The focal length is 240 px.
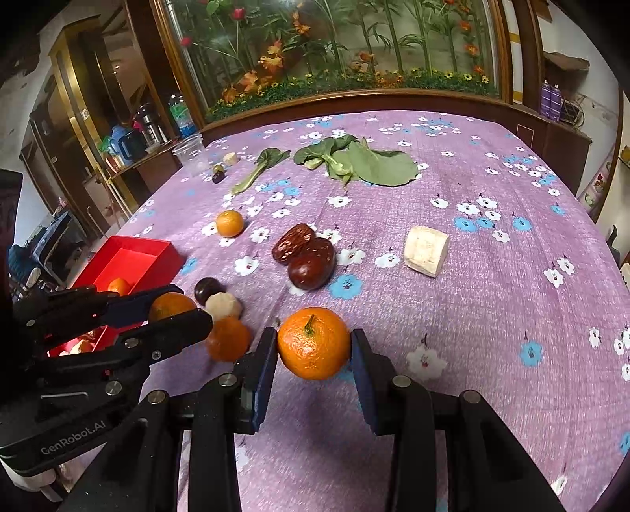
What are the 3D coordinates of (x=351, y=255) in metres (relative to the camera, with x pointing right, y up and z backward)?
(0.035, 0.014, -0.213)

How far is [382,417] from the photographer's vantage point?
6.6 cm

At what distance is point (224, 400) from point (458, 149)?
1.517 feet

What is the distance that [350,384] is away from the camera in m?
0.14

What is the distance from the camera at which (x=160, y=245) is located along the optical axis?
260 mm

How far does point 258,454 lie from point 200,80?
1.72 m

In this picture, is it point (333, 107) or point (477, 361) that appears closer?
point (477, 361)

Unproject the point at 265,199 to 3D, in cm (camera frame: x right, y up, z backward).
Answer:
(-6.2, 9.7, -30.9)

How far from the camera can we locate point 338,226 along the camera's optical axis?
0.24 metres

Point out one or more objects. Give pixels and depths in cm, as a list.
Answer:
- bright tangerine (313, 342): 10.3 cm

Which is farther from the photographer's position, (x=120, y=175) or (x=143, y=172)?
(x=120, y=175)

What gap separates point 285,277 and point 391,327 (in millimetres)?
101

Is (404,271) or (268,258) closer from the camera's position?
(404,271)

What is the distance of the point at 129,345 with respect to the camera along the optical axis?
78 millimetres

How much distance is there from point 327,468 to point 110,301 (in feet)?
0.52

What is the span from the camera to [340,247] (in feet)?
0.73

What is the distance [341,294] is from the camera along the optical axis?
0.620 ft

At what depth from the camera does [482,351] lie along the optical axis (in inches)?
5.11
